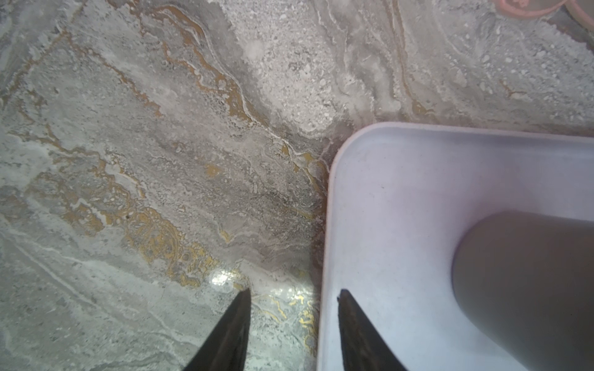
range to the tray located at (419, 181) from gripper tips: 10 centimetres
